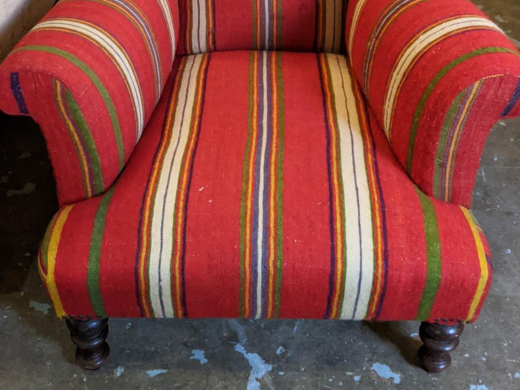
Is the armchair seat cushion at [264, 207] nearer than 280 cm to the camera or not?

yes

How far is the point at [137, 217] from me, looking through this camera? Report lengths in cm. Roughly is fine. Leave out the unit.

143

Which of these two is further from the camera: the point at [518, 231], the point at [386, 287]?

point at [518, 231]

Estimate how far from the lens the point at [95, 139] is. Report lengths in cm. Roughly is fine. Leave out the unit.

143

